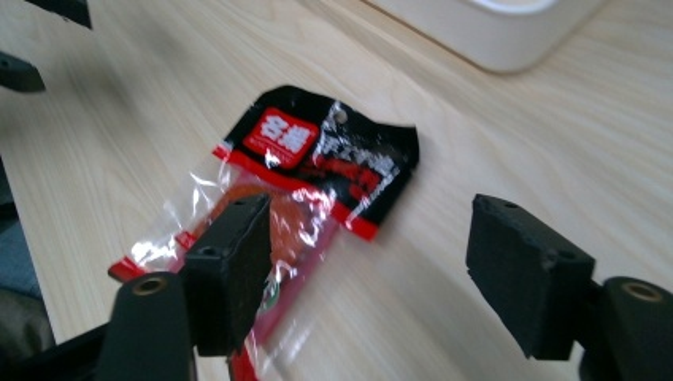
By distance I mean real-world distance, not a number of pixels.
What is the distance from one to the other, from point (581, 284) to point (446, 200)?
111mm

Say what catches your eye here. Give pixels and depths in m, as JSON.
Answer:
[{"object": "packet", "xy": [294, 191], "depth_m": 0.184}]

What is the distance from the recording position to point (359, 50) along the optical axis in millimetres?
233

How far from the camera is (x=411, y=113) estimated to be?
20.3 cm

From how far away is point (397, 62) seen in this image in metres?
0.221

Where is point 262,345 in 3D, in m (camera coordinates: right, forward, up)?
(-0.036, 0.169, -0.076)

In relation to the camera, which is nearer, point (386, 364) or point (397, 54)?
point (386, 364)

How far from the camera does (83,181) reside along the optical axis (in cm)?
24.8

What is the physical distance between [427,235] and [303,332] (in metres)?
0.077

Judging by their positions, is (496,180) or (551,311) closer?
(551,311)

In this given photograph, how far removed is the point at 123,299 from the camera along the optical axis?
6.2 cm

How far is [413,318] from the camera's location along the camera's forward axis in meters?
0.158

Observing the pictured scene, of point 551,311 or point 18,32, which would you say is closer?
point 551,311

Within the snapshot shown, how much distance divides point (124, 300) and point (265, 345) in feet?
0.398

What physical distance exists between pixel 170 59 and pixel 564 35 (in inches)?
10.89

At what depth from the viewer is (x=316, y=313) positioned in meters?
0.169

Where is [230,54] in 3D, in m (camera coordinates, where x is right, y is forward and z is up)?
(-0.081, 0.264, 0.104)

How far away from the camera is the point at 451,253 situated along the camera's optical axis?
0.543ft
